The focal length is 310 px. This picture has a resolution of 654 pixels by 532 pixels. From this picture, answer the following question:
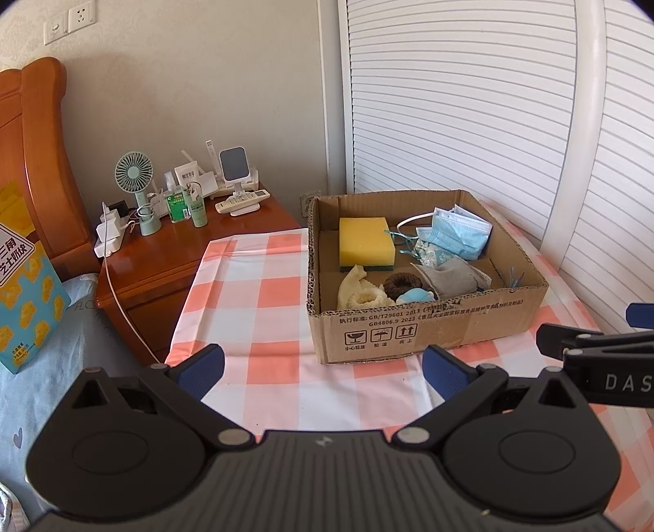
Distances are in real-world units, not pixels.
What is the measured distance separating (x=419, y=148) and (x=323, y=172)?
438 mm

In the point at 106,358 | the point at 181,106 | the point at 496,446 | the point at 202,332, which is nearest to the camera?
the point at 496,446

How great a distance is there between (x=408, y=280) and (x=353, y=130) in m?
0.747

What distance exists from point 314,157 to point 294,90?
0.815ft

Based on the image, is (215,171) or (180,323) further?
(215,171)

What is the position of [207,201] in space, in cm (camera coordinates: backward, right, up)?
(-78.1, -31.9, 19.8)

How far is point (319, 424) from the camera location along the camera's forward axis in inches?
9.97

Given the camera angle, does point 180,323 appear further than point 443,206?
No

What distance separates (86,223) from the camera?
59.5 cm

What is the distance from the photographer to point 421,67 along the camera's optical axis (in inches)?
21.89

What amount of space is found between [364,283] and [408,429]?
1.005 feet

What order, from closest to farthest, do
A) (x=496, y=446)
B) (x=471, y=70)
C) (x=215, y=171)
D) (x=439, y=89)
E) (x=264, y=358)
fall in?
(x=496, y=446)
(x=264, y=358)
(x=471, y=70)
(x=439, y=89)
(x=215, y=171)

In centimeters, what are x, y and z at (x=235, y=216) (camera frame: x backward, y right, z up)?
(-69.2, -20.7, 13.4)

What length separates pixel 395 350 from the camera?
290mm

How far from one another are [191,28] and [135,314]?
76.9 cm

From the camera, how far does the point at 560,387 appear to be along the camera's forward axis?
6.6 cm

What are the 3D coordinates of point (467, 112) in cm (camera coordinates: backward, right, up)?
(-50.9, 29.3, 32.7)

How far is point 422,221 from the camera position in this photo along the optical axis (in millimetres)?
475

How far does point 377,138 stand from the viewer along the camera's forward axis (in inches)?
32.46

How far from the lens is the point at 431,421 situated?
0.063m

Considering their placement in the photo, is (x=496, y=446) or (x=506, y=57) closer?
(x=496, y=446)

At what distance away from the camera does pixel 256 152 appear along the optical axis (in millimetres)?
902

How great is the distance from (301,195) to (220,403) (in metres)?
0.893
